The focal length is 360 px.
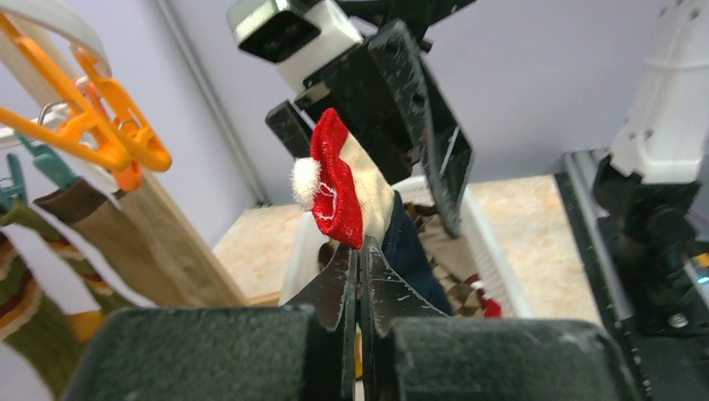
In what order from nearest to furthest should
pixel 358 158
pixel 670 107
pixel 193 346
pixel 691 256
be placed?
pixel 193 346, pixel 358 158, pixel 670 107, pixel 691 256

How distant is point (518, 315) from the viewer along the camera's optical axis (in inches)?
13.01

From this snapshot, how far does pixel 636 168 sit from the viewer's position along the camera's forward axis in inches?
13.99

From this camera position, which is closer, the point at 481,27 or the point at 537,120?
the point at 481,27

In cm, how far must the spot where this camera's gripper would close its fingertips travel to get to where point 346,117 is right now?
12.4

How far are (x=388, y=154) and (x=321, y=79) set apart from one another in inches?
2.76

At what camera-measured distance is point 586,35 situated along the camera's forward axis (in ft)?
1.936

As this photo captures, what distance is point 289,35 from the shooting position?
0.212 m

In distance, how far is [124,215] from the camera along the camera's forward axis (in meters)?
0.339

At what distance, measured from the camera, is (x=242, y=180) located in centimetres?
93.4

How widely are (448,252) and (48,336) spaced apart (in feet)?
1.513

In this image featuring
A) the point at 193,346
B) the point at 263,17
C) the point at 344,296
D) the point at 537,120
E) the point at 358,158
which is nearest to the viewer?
the point at 193,346

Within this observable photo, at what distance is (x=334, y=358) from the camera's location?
0.048m

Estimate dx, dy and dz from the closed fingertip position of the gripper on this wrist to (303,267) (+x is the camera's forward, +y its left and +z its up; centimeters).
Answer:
(35.4, 7.9, -7.4)

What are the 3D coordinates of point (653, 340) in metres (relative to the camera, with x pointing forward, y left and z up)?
(0.372, -0.305, -0.146)

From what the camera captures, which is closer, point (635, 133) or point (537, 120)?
point (635, 133)

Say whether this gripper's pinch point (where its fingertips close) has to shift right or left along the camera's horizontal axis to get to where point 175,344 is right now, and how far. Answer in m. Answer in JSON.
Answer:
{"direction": "left", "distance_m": 0.017}

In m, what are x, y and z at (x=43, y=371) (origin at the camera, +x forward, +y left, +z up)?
(0.370, 0.328, -0.177)

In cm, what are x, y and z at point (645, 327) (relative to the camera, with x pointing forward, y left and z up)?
(37.7, -30.1, -13.4)

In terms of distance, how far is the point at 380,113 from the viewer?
0.239 meters

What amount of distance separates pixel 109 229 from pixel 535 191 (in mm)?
625

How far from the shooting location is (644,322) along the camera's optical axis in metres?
0.383

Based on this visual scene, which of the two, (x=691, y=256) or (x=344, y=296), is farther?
(x=691, y=256)

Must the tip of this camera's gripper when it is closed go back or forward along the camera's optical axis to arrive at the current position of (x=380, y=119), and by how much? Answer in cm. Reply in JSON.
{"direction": "forward", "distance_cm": 9.3}

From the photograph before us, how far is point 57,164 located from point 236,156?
0.615 meters

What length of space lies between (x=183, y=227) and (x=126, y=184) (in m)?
0.119

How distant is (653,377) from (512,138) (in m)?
0.475
